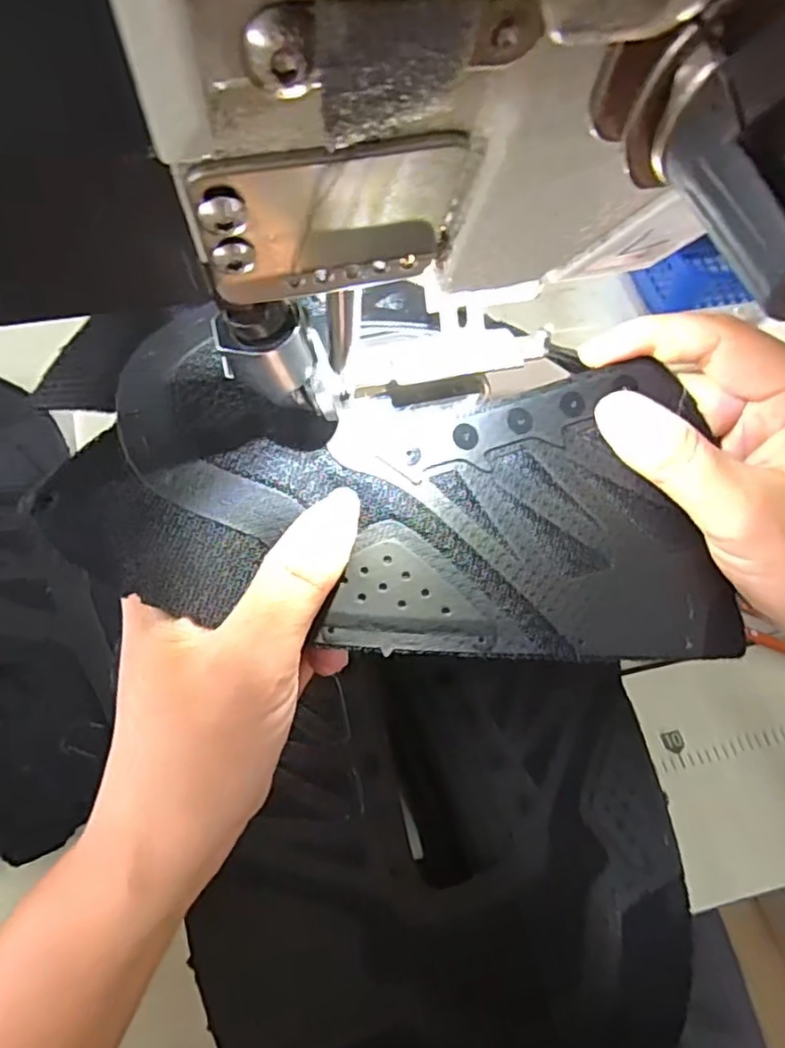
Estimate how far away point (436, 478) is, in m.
0.18
